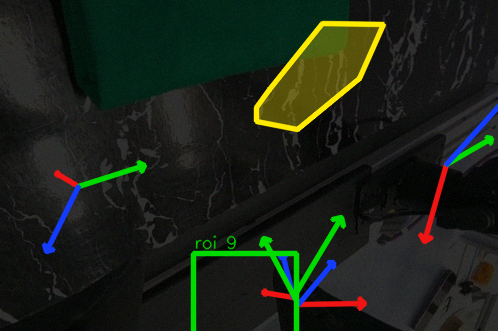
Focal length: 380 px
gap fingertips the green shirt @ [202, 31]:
150mm
